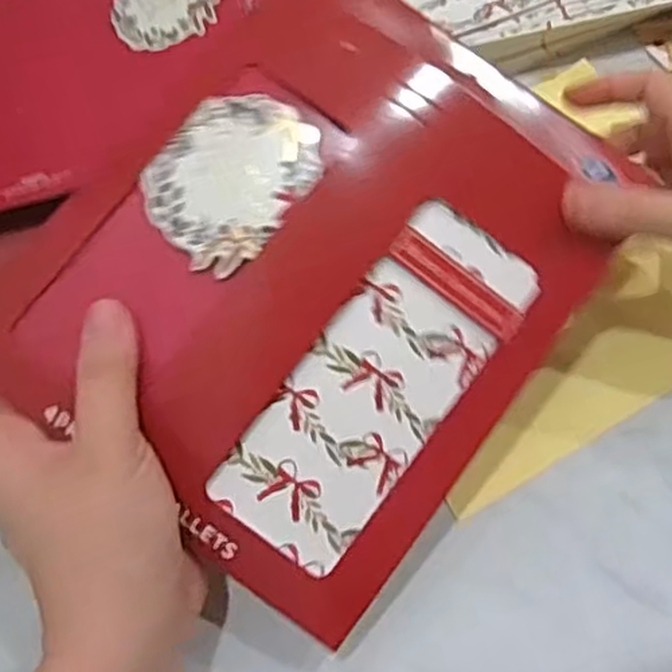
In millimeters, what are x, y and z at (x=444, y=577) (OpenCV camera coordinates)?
(51, 101, 344)

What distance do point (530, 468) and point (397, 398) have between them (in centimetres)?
8.7

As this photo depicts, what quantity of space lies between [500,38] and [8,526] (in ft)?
1.171

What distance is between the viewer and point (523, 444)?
0.364 meters

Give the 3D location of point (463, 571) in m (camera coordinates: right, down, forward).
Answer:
(0.059, 0.100, 0.344)

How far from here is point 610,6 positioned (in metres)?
0.446

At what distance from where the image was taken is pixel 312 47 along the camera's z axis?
0.324m

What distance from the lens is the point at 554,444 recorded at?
362 mm

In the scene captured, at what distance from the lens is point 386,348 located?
31.6 cm

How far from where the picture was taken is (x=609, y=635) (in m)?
0.320

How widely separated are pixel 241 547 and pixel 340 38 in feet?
0.682

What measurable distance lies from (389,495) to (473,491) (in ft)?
0.202

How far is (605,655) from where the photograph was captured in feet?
1.042

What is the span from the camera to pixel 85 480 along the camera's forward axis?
0.296m

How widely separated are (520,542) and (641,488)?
0.195ft

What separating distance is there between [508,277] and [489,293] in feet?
0.034

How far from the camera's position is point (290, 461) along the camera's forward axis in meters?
0.320

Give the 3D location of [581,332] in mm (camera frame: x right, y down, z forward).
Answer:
(128, -2, 383)
